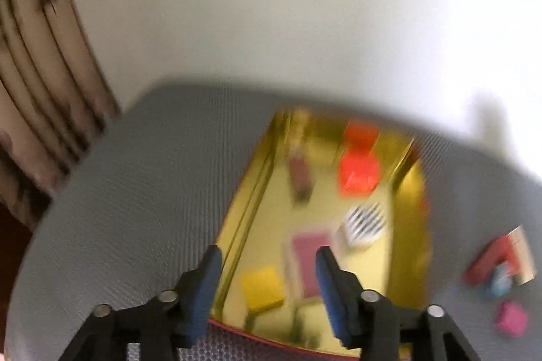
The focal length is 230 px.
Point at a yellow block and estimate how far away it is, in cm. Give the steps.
Location: (263, 288)
Edges: (243, 294), (284, 284)
Size in the image = sqrt((284 - 243)**2 + (294 - 284)**2) = 42 px
True size ~ 3.4 cm
Distance from the camera = focal length * true size / size in the image = 230 * 3.4 / 42 = 18.6 cm
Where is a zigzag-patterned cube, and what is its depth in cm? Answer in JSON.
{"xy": [366, 226], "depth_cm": 20.9}
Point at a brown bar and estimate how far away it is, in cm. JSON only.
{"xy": [301, 177], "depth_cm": 25.5}
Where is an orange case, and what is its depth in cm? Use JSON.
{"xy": [360, 173], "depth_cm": 25.9}
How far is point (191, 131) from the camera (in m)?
0.34
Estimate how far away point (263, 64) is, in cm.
37.8
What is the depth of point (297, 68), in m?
0.37
